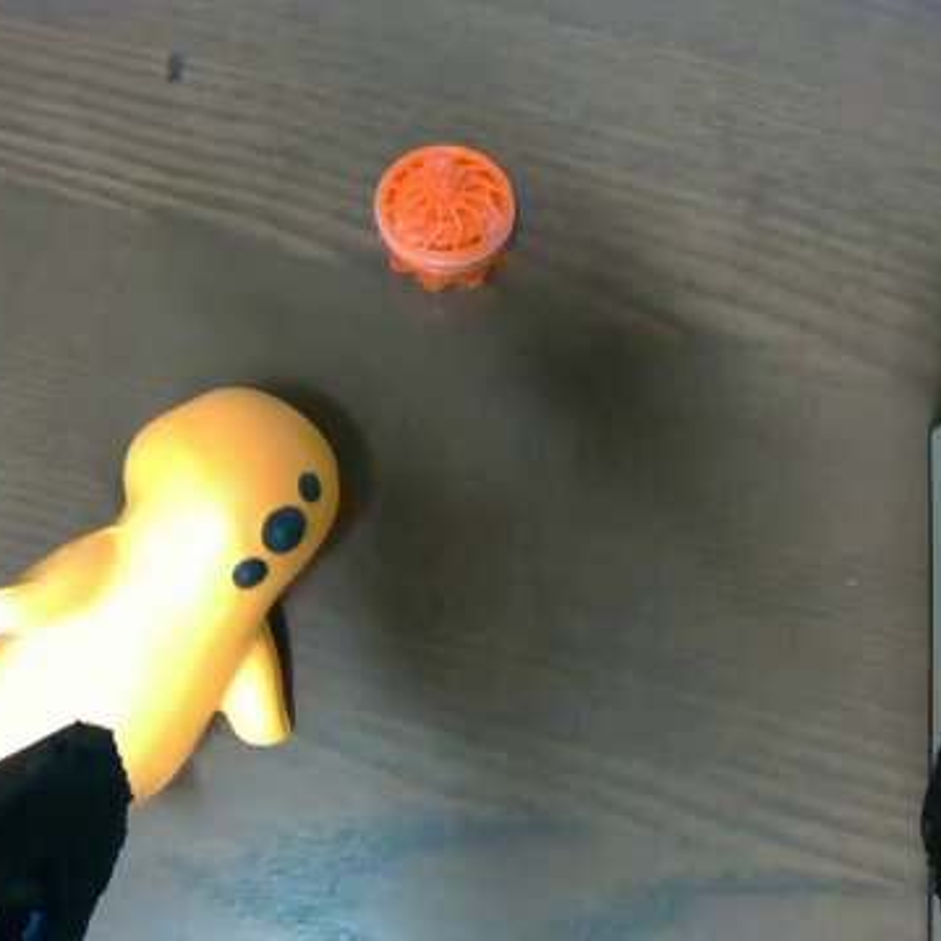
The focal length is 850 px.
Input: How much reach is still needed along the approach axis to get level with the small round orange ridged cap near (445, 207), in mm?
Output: 252 millimetres
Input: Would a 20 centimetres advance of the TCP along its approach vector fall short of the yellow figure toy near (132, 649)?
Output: nope
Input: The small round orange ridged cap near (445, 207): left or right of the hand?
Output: left
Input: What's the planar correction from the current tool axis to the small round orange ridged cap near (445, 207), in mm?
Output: left: 25 millimetres; up: 22 millimetres
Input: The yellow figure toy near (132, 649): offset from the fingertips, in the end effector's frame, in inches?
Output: left: 3.9 inches; down: 2.7 inches; forward: 4.3 inches
